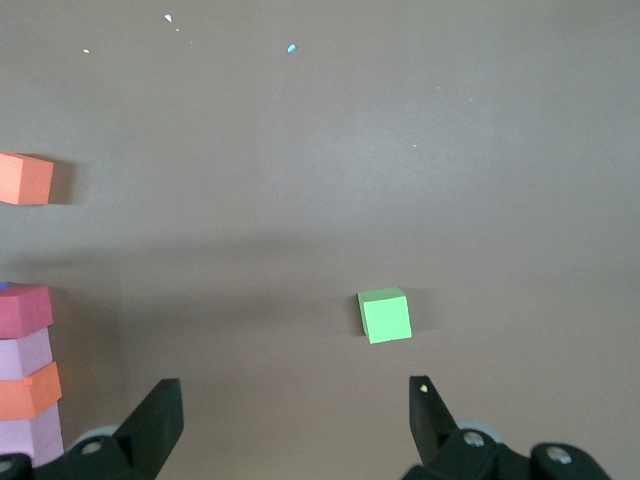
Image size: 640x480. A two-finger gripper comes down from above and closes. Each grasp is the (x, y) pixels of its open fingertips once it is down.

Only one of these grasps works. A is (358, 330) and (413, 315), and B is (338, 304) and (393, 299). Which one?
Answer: A

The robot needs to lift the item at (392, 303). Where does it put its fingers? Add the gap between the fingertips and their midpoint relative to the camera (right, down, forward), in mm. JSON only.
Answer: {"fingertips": [[356, 318], [411, 308]], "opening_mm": 80, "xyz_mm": [89, 103, 559]}

